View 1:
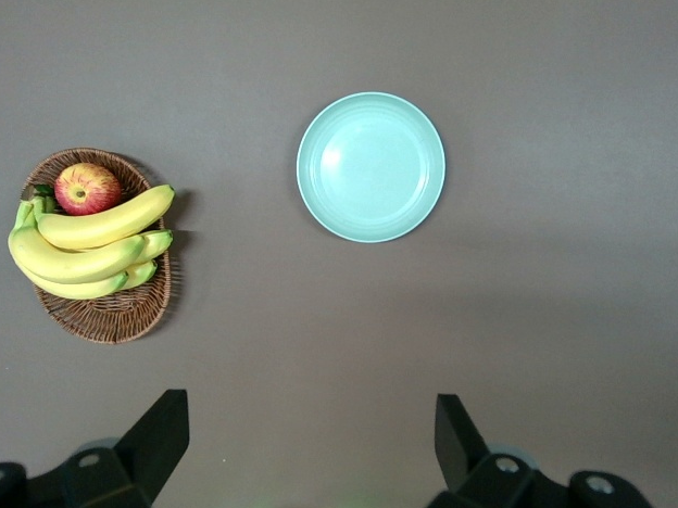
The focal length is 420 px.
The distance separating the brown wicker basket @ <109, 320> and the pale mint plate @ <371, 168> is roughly 44.8 centimetres.
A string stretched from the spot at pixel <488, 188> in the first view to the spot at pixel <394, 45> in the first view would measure 23.1 centimetres.
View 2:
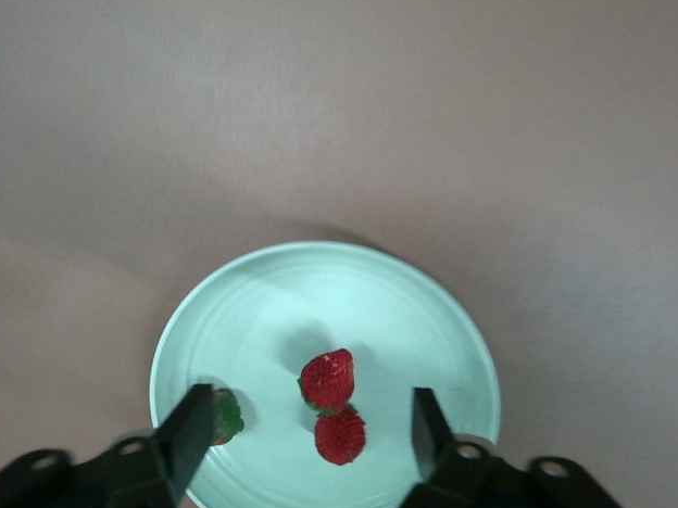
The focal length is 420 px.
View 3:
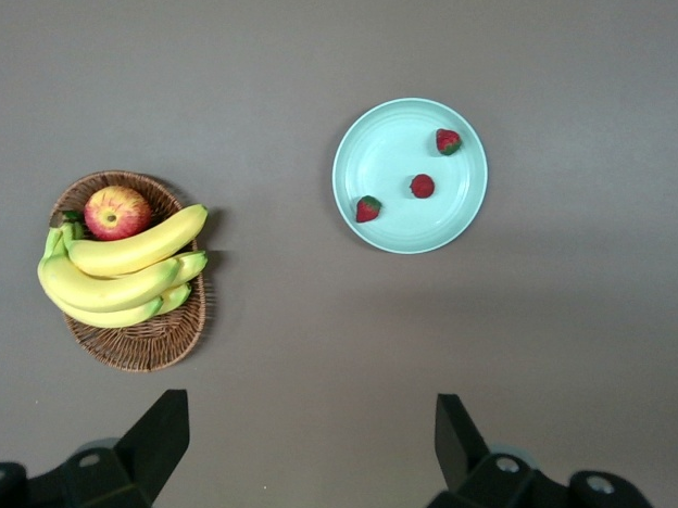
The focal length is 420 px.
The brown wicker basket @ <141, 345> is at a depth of 60.4 centimetres.
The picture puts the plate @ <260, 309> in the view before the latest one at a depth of 24.6 centimetres.
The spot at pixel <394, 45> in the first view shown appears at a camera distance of 55.9 centimetres.
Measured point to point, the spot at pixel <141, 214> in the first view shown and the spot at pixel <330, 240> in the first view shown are 25.3 centimetres apart.
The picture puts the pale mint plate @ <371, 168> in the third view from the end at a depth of 58.3 centimetres.
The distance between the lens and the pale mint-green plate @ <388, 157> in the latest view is 55.9 centimetres.
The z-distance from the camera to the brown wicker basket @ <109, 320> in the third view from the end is 62.7 centimetres.
